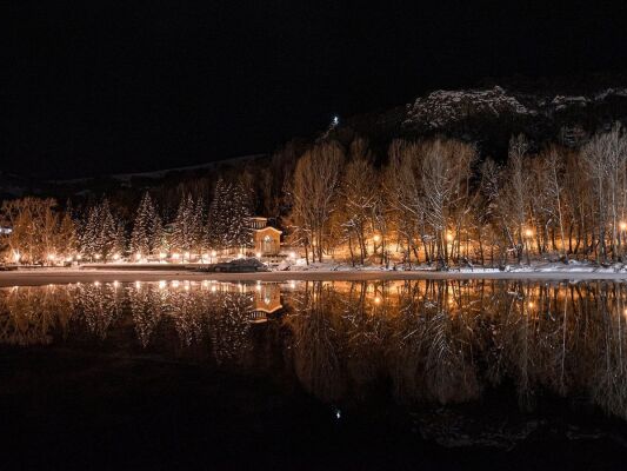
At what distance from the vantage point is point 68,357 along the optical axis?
13.2m

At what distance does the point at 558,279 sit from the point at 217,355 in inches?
1266

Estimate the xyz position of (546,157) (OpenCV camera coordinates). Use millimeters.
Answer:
(25594, -8594, 56366)

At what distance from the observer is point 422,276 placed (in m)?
41.6

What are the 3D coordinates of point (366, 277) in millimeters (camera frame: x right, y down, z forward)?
(4380, 3454, 42338)

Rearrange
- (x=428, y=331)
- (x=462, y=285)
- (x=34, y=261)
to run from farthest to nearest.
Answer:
(x=34, y=261) > (x=462, y=285) > (x=428, y=331)

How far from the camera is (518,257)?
167 feet

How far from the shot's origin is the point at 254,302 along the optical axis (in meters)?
25.0

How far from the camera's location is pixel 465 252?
60822mm

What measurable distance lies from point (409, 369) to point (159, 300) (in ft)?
56.0

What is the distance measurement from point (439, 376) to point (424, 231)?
40983 mm

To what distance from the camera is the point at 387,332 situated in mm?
16076

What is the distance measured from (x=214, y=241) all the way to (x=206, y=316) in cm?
5793

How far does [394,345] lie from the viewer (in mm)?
14060

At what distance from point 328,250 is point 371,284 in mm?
31434

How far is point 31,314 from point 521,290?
83.5ft

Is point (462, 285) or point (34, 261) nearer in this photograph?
point (462, 285)

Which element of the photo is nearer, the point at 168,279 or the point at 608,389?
the point at 608,389

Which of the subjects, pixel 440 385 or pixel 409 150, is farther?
pixel 409 150

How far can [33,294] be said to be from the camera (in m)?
30.6

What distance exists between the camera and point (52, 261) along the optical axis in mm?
77276

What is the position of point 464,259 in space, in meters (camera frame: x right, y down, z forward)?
(15.42, 2.47, 52.49)

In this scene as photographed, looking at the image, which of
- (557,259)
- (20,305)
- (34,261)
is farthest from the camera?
(34,261)
